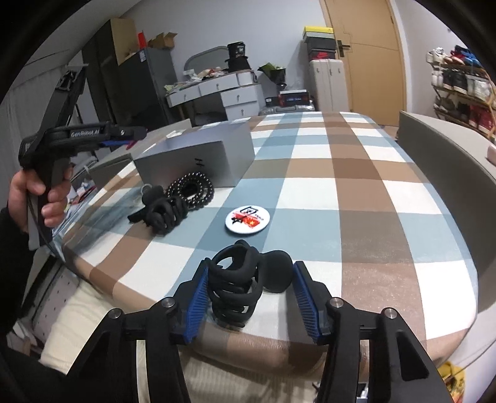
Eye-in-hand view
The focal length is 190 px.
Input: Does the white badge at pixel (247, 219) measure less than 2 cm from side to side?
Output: no
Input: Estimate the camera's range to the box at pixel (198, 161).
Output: 23.6 cm
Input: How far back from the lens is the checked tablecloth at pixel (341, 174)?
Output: 22.5 cm
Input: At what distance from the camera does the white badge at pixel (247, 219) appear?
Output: 18.1 cm
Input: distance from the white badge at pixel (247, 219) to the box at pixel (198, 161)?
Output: 11.3 cm
